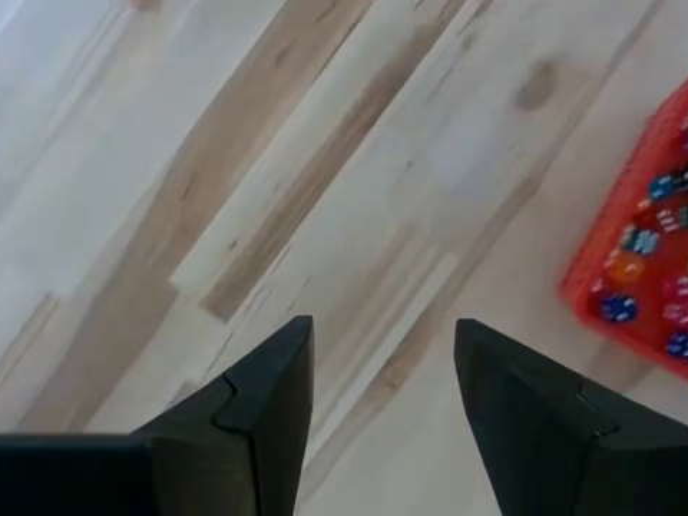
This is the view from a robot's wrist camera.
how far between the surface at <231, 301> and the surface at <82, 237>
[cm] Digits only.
10.0
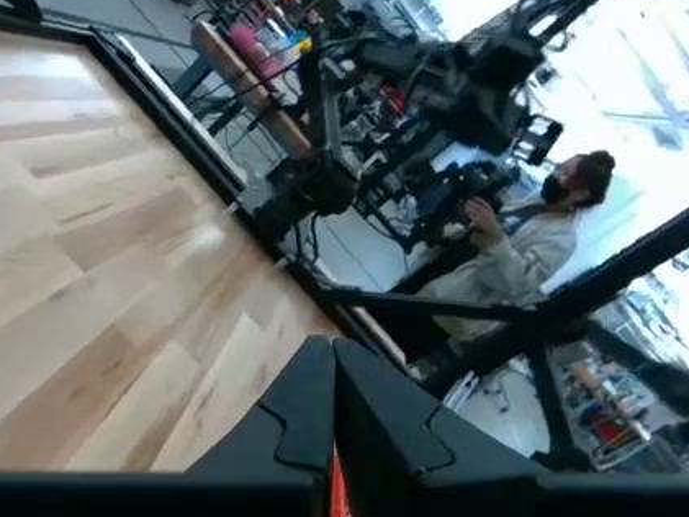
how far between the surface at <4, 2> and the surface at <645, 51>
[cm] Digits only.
457.8
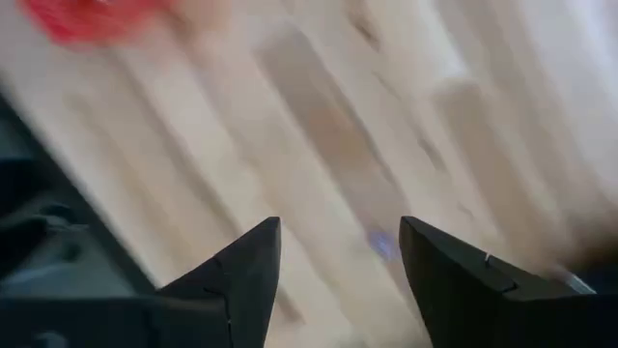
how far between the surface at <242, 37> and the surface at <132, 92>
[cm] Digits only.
9.9
